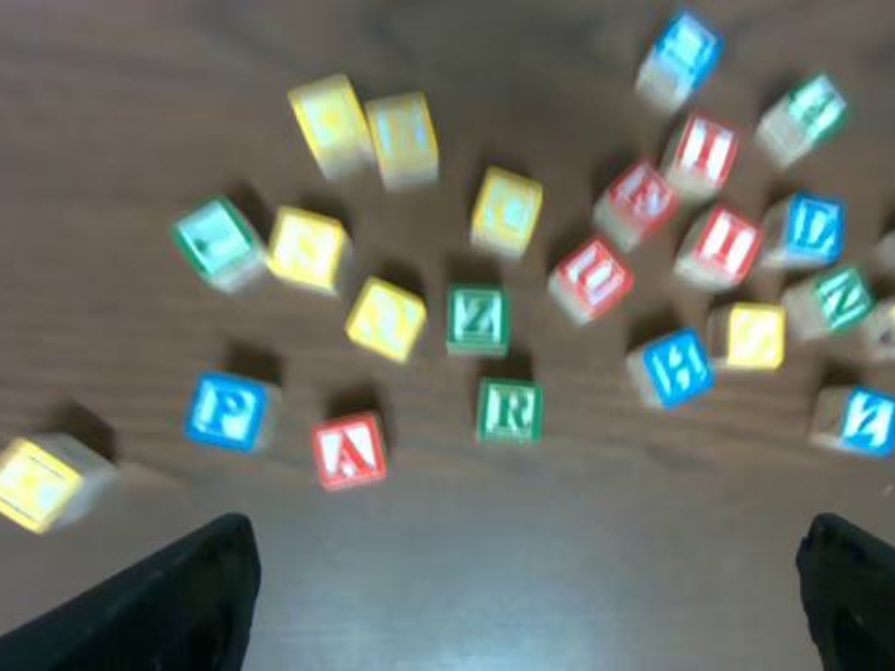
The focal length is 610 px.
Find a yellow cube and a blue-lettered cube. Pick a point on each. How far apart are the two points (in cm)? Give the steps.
Yellow cube: pixel (385, 323), depth ≈ 29.1 cm
Blue-lettered cube: pixel (232, 409), depth ≈ 27.8 cm
Gap across the image ≈ 7.9 cm
Depth gap = 29.1 - 27.8 = 1.3 cm
Total distance = √(gap across the image² + depth gap²) = √(7.9² + 1.3²) = 8.0 cm
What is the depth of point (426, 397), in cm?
32.0
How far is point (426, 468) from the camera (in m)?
0.317
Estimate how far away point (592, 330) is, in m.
0.335
